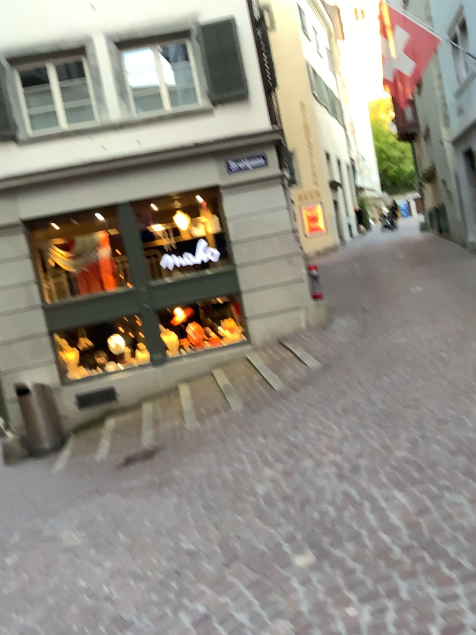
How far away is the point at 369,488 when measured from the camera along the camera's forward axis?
11.2ft

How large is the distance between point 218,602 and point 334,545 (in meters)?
0.68

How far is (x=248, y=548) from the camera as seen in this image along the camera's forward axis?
3.13 metres

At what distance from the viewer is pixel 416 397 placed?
16.2 feet

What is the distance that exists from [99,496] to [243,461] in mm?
1407

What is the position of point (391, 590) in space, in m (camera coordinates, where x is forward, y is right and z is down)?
(2.35, 0.68, 1.24)

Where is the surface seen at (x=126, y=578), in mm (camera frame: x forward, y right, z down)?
(3246, -674, 1632)

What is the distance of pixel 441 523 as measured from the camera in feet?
9.03

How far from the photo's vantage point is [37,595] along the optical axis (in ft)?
11.2

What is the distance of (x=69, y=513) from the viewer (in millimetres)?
4742

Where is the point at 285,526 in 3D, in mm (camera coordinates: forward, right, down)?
(3277, 298, 1327)

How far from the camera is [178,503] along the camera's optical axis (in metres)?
4.25

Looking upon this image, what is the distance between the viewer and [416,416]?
4.45 m

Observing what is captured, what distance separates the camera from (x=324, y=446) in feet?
14.6
